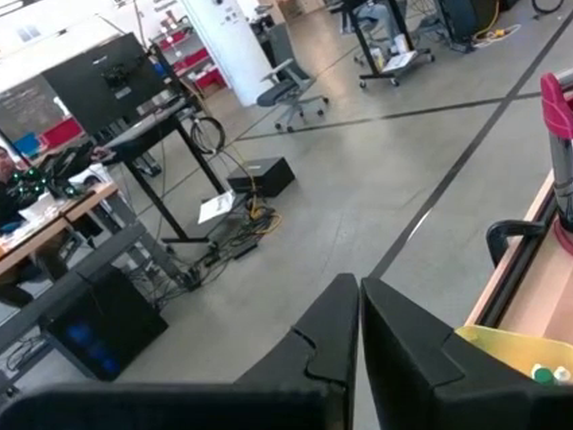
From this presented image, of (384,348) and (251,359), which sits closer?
(384,348)

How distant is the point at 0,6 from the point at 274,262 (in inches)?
165.23

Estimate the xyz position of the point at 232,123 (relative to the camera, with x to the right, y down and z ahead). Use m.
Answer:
(-0.708, -1.223, 5.900)

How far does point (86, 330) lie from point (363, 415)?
1.69 m

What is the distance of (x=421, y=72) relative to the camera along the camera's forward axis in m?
4.12

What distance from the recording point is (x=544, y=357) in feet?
1.36

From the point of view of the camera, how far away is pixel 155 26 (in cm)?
534.5

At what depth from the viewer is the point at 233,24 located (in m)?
5.19

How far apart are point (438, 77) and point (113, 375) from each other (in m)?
3.42

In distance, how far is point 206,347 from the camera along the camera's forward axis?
2.35 metres

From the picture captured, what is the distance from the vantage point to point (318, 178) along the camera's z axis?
3.38 metres

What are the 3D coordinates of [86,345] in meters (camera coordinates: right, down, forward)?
(-1.101, 0.726, 2.488)

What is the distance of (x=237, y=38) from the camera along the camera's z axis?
17.231 feet

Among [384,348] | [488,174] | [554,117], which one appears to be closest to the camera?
[384,348]

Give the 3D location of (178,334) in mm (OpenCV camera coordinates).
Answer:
(-625, 702, 2595)

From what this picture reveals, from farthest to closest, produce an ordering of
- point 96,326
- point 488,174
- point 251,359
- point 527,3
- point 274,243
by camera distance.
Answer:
1. point 527,3
2. point 274,243
3. point 96,326
4. point 488,174
5. point 251,359

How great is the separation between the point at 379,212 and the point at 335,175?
79.7 cm

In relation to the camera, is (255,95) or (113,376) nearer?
(113,376)

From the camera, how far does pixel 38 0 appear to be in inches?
189.77

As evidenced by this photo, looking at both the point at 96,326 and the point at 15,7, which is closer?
the point at 96,326

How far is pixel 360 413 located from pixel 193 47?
5.24 meters

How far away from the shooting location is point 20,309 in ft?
8.27

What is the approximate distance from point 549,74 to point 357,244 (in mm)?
1957
